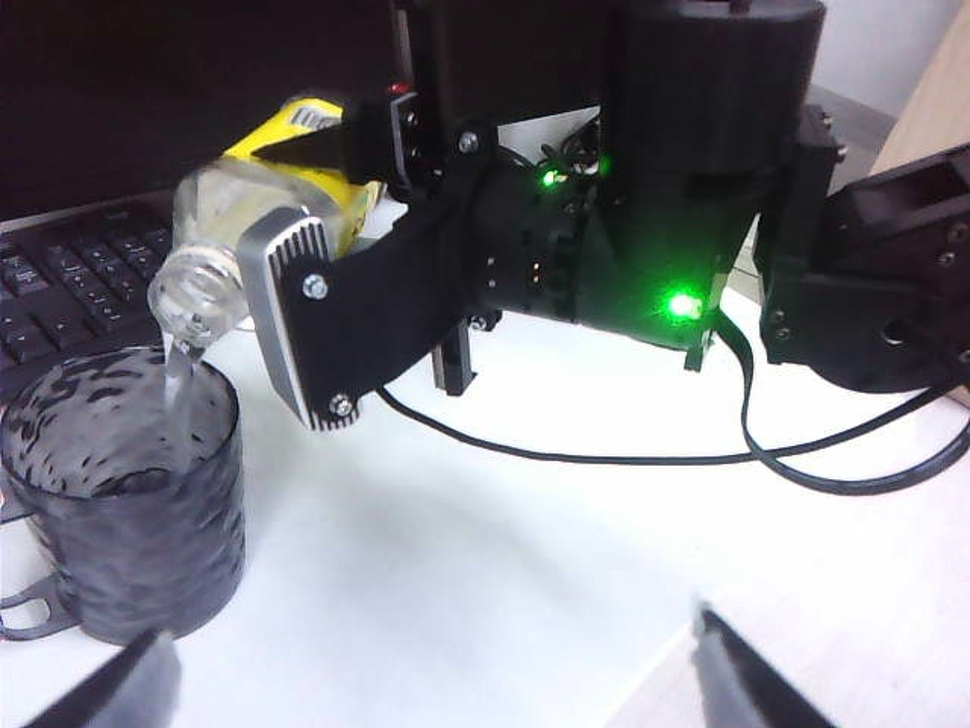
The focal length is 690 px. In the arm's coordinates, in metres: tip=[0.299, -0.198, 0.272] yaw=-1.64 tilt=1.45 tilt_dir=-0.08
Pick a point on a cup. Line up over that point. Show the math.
Cup: pixel (129, 508)
Where the gripper would land: below the image
Error right in the image ≈ -0.099 m
Error up in the image ≈ 0.100 m
Image right, in the arm's axes = (cos(yaw), sin(yaw)) = (cos(-1.64), sin(-1.64)) = (-0.069, -0.998)
Image up, in the arm's axes = (-sin(yaw), cos(yaw)) = (0.998, -0.069)
Move = error right · image right + error up · image up = -0.099 · (-0.069, -0.998) + 0.100 · (0.998, -0.069) = (0.107, 0.092) m
Goal = tip + move = (0.299, -0.198) + (0.107, 0.092) = (0.406, -0.106) m
Distance to move = √(0.107² + 0.092²) = 0.141 m
Lined up to begin with (within 0.02 m)? 0.141 ≥ 0.02, so no
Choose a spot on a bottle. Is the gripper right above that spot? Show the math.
Bottle: pixel (250, 191)
Where the gripper would land: below the image
Error right in the image ≈ -0.079 m
Error up in the image ≈ 0.179 m
Image right, in the arm's axes = (cos(yaw), sin(yaw)) = (cos(-1.64), sin(-1.64)) = (-0.069, -0.998)
Image up, in the arm's axes = (-sin(yaw), cos(yaw)) = (0.998, -0.069)
Move = error right · image right + error up · image up = -0.079 · (-0.069, -0.998) + 0.179 · (0.998, -0.069) = (0.184, 0.066) m
Goal = tip + move = (0.299, -0.198) + (0.184, 0.066) = (0.483, -0.132) m
Distance to move = √(0.184² + 0.066²) = 0.195 m
Lined up (within 0.02 m)? 0.195 ≥ 0.02, so no
